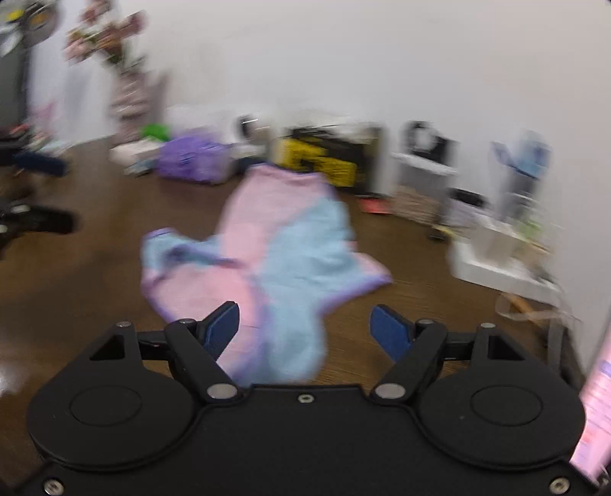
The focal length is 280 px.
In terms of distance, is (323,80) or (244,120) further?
(244,120)

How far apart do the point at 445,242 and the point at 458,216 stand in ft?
0.18

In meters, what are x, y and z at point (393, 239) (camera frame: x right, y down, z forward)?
(0.155, -0.008, 0.498)

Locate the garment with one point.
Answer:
(283, 248)

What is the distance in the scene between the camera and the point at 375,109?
515 millimetres

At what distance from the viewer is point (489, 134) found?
0.42 metres

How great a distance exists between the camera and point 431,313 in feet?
1.13

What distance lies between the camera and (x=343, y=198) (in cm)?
57.4

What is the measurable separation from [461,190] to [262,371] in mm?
471

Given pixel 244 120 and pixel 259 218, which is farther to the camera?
pixel 244 120

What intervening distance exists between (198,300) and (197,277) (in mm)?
41

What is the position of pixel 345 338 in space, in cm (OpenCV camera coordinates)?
(4.0, 10.2, 29.3)

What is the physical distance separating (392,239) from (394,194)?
3.29 inches

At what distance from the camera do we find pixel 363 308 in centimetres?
33.8

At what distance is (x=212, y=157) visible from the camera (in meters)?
0.51

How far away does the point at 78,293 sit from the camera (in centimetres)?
25.6

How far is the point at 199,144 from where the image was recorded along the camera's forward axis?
0.49 metres

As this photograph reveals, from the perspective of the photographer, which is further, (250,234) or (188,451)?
(250,234)
